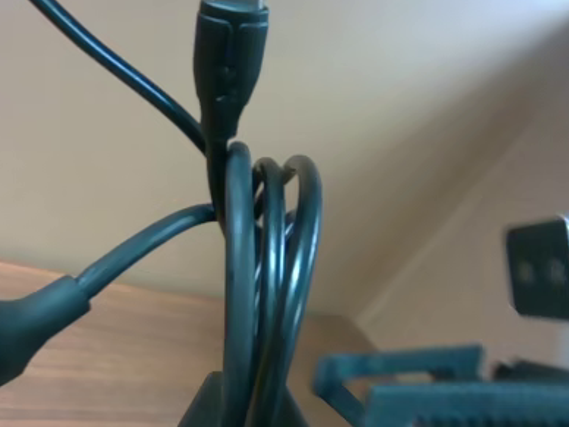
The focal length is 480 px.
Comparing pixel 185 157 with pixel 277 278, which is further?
pixel 185 157

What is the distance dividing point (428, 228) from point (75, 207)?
67.3 cm

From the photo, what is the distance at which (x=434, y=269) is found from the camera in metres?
0.966

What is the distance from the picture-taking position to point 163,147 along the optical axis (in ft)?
2.018

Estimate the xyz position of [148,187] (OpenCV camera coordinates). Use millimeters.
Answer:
(-186, -36, 639)

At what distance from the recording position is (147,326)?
65.4cm

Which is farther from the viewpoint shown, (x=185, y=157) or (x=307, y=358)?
(x=307, y=358)

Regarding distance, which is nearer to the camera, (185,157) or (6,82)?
(6,82)

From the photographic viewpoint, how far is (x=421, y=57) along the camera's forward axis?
71.9cm

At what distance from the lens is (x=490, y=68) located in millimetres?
797

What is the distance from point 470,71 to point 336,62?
25.7 cm

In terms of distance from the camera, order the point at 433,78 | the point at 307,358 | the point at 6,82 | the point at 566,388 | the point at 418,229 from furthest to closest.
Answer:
the point at 418,229, the point at 307,358, the point at 433,78, the point at 6,82, the point at 566,388

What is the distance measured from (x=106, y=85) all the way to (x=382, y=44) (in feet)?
1.232

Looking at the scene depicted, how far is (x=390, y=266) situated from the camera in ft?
3.279

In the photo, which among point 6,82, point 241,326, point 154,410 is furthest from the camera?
point 154,410

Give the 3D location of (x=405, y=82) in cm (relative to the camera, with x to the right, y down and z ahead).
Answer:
(17.9, -19.5, 73.3)

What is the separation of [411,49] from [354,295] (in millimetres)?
507

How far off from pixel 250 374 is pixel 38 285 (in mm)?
606

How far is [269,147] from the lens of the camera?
0.688 m

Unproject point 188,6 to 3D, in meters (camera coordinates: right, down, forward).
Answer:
(-0.108, -0.231, 0.530)

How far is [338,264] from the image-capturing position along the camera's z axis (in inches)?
36.29

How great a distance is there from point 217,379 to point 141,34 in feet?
1.694

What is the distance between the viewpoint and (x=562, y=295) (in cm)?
19.0
